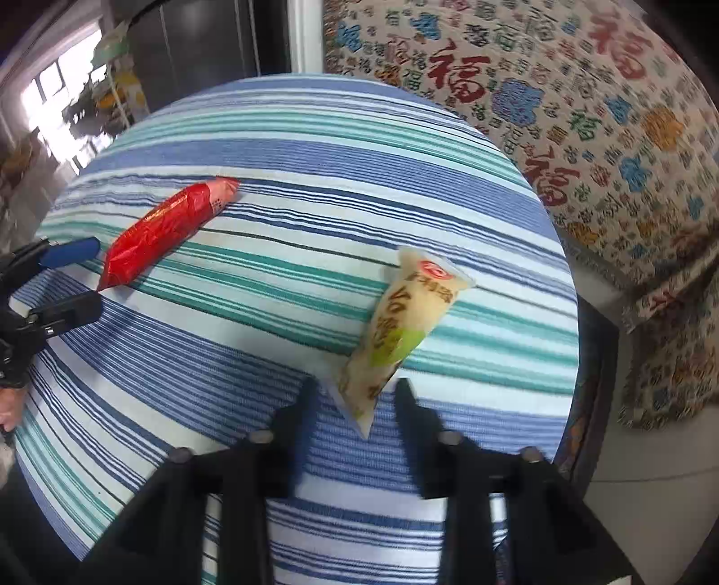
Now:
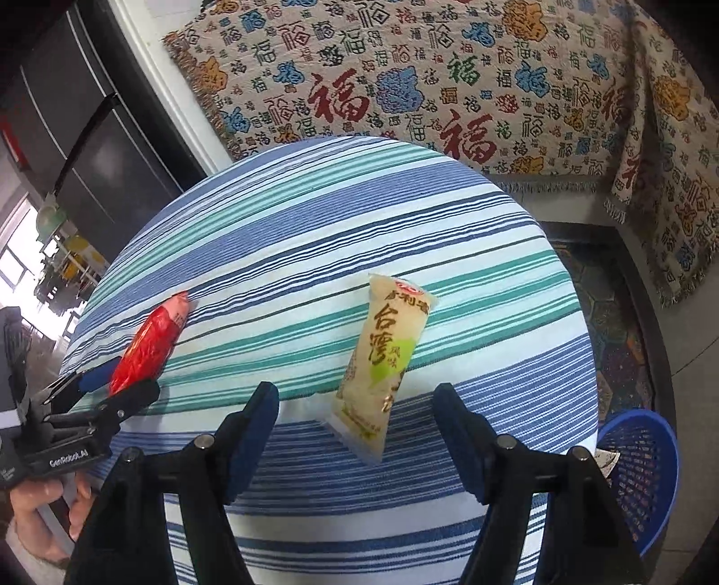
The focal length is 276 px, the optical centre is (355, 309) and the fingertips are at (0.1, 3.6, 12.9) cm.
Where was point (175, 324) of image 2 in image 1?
[210, 208]
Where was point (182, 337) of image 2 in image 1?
[211, 224]
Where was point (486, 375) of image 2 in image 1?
[473, 408]
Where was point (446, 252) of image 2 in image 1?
[501, 284]
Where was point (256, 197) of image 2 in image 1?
[344, 121]
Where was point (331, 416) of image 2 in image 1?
[333, 384]
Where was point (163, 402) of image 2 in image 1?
[160, 284]
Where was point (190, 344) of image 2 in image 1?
[217, 237]
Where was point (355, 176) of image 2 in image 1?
[450, 159]
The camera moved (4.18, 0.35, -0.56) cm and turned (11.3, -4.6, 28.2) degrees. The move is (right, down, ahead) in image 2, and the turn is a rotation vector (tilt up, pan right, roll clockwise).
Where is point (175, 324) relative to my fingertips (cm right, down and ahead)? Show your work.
Match in image 1: (210, 208)
Lens distortion: too large to triangulate
Estimated depth ~ 19.2 cm
Right of the camera ~ -14.8 cm
Down from the camera ~ 1.3 cm
From the fingertips = (right, down, depth) - fingertips = (-14.8, 1.3, 19.2) - (0.1, 3.6, 12.9) = (-14.9, -2.3, 6.3) cm
Is that point where the fingertips would close? no
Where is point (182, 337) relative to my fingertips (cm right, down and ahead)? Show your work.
Match in image 1: (211, 224)
Lens distortion: too large to triangulate
Estimated depth ~ 19.5 cm
Right of the camera ~ -14.3 cm
Down from the camera ~ 2.3 cm
From the fingertips = (right, down, depth) - fingertips = (-14.3, 2.3, 19.5) - (0.1, 3.6, 12.9) = (-14.4, -1.3, 6.6) cm
Is that point where the fingertips would close? no
